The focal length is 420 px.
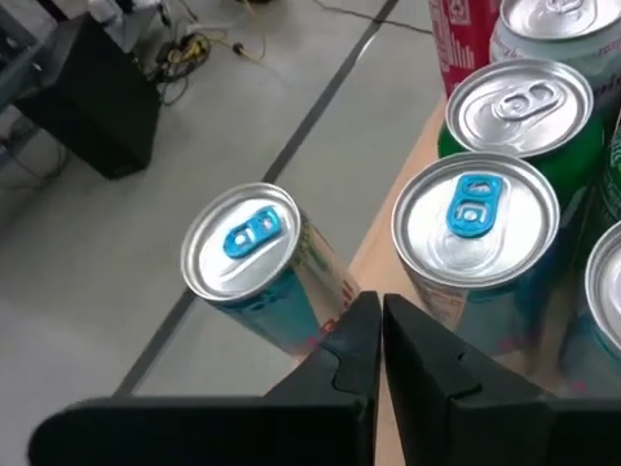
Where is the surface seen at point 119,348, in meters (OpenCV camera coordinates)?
(-0.724, 0.442, 1.646)

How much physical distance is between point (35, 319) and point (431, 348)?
7.388 feet

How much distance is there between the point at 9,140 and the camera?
2.340 meters

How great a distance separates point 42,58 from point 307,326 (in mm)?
2332

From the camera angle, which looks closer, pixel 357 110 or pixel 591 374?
pixel 591 374

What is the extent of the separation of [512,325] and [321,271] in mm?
73

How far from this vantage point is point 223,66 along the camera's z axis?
243.8 centimetres

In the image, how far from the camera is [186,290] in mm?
1662

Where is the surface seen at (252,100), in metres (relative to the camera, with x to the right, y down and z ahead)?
(-0.287, -0.671, 2.152)

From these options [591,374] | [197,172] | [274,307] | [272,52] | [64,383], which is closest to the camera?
[591,374]

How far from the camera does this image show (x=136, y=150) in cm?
214.6

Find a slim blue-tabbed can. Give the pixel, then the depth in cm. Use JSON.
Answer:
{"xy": [246, 253], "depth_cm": 15.7}

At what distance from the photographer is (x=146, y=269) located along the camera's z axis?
1.806 meters

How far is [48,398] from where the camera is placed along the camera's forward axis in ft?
5.432

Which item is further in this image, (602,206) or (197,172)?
(197,172)

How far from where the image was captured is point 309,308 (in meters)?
0.168

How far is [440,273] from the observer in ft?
0.399

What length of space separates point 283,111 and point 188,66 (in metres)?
0.946
